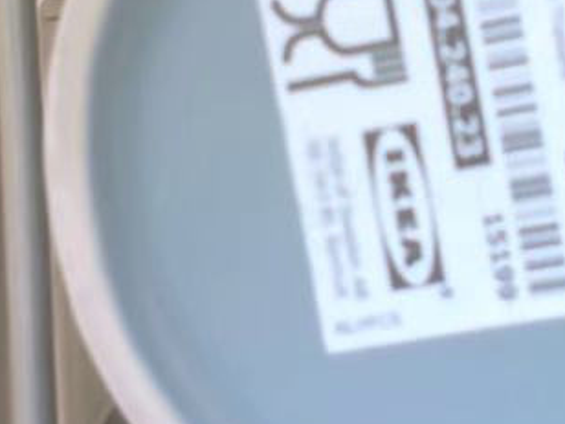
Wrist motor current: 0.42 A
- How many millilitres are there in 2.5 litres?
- 2500 millilitres
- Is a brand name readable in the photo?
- Yes, IKEA
- What distance separates the spot at <494, 145> from the point at <226, 296>? (in m) Answer in a sentence.
- The real-world distance between the spot at <494, 145> and the point at <226, 296> is approximately 0.026 metres.
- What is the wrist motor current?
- 0.42 A
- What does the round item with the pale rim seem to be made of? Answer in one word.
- Ceramic
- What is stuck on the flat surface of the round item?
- A white printed label
